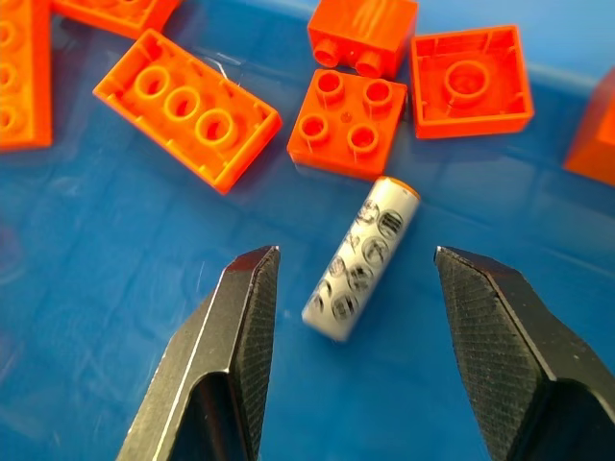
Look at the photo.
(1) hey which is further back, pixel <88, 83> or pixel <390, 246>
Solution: pixel <88, 83>
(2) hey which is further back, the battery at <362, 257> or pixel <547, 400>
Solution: the battery at <362, 257>
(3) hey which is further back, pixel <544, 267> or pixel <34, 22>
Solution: pixel <34, 22>
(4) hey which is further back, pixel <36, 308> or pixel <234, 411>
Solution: pixel <36, 308>
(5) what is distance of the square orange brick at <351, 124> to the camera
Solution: around 12.9 cm
